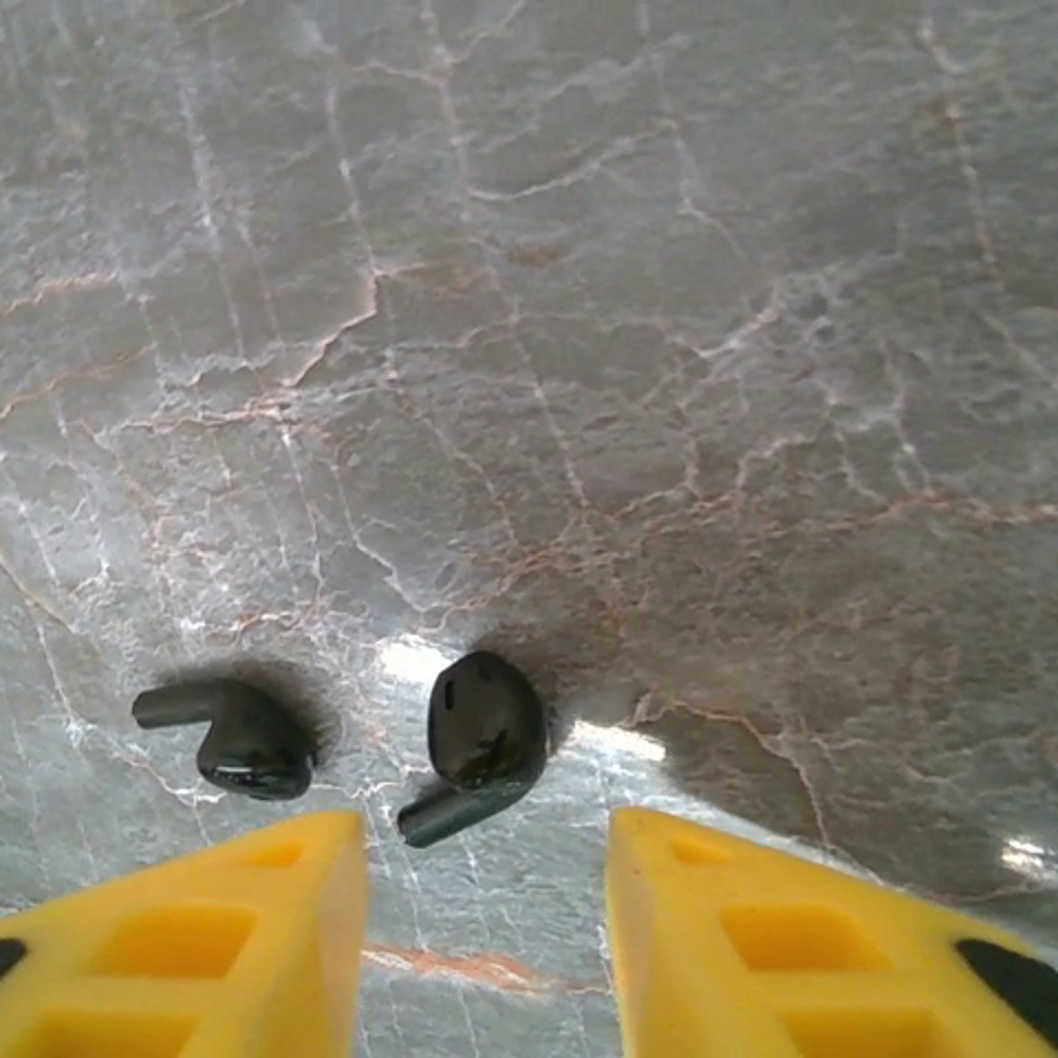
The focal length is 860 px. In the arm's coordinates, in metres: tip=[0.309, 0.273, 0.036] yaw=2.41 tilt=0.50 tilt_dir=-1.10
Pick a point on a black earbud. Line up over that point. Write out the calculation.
Black earbud: at (256, 750)
Going straight down, the gripper lands at: (531, 789)
Error right in the picture ≈ -0.040 m
Error up in the picture ≈ -0.004 m
Picture right, in the arm's axes = (cos(yaw), sin(yaw)) = (cos(2.41), sin(2.41)) = (-0.744, 0.668)
Picture up, in the arm's axes = (-sin(yaw), cos(yaw)) = (-0.668, -0.744)
Move = error right × picture right + error up × picture up = -0.040 × (-0.744, 0.668) + (-0.004) × (-0.668, -0.744) = (0.032, -0.024) m
Target = tip + move = (0.309, 0.273) + (0.032, -0.024) = (0.341, 0.249) m
Distance to move = √(0.032² + (-0.024)²) = 0.040 m
Lined up before the move (within 0.02 m)? 0.040 ≥ 0.02, so no
